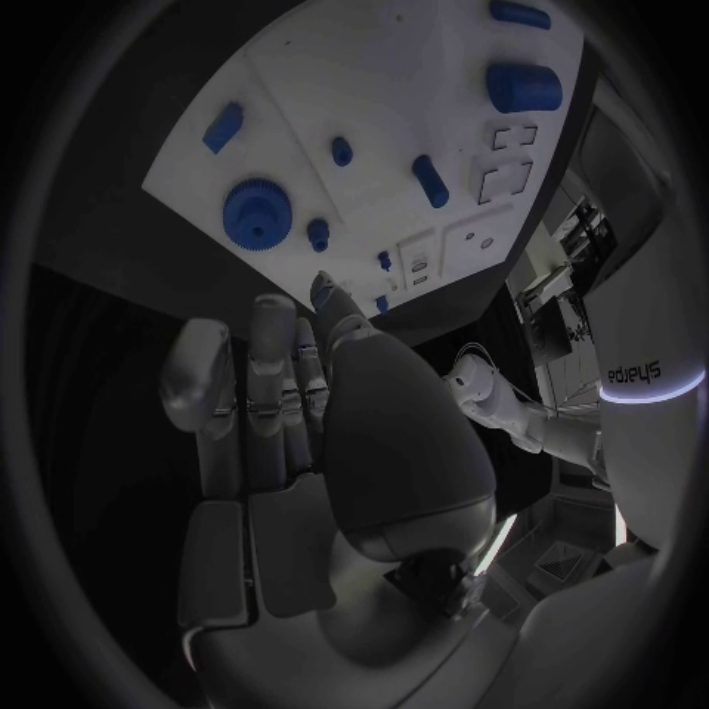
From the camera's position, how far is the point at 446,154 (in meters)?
0.14

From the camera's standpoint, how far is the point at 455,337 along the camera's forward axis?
4.282 feet

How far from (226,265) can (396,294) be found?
278 millimetres

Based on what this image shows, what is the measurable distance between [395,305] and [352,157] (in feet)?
0.97

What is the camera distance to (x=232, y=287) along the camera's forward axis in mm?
225

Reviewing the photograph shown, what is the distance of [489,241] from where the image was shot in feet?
0.81

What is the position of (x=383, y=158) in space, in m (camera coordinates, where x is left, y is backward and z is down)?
(-0.026, -0.126, -0.122)

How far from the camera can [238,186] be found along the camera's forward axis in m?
0.12

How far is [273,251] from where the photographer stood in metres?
0.20

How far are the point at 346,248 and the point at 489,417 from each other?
0.45 meters

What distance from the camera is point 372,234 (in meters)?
0.21

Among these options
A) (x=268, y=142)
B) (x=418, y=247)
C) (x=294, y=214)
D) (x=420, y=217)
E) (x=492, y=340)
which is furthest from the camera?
(x=492, y=340)

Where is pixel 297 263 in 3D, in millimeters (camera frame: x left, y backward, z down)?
(63, -224, -86)

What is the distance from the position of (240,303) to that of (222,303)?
2.6 cm

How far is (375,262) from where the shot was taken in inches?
10.25

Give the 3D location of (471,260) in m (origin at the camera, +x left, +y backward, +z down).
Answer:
(-0.212, -0.293, -0.129)

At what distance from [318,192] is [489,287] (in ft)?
1.54

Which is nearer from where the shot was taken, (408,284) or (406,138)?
(406,138)

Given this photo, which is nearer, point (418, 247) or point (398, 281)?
point (418, 247)

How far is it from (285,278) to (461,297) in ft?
1.35

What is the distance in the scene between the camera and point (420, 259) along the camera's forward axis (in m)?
0.26

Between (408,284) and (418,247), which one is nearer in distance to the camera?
(418,247)

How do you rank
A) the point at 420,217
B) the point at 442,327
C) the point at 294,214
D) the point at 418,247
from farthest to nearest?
the point at 442,327 > the point at 418,247 > the point at 420,217 > the point at 294,214
